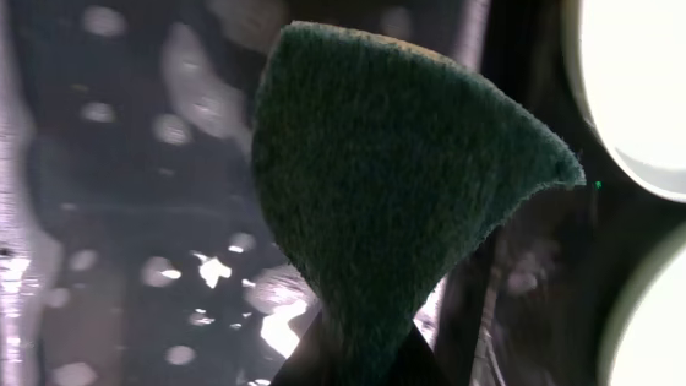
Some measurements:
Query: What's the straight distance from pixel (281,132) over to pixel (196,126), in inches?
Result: 3.5in
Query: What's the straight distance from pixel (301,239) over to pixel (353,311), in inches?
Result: 0.6in
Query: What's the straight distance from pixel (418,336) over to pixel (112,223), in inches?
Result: 5.1in
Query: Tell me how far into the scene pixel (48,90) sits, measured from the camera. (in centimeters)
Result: 14.2cm
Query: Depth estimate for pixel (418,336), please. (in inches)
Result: 3.0in
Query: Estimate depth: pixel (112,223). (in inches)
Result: 6.1in
